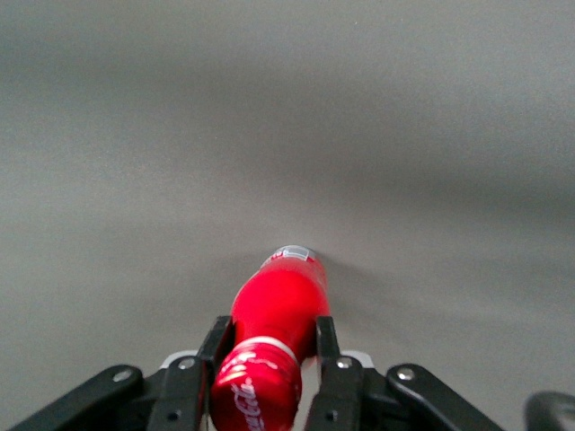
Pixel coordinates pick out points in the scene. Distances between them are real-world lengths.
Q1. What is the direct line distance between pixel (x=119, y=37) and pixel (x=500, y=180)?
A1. 12.7 in

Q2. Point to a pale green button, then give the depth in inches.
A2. not in the image

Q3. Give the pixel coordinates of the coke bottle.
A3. (x=280, y=302)

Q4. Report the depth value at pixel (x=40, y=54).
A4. 10.9 in

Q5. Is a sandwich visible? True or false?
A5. false

